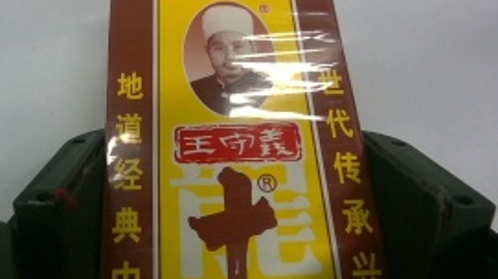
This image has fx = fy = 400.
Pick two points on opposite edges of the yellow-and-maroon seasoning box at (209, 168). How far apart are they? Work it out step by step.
Actual size ≈ 5.2 cm
Edges: (107, 168), (366, 168)
Size in pixels = 366 - 107 = 259 px
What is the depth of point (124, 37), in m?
0.091
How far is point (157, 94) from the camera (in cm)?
8.6
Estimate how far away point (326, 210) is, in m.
0.078
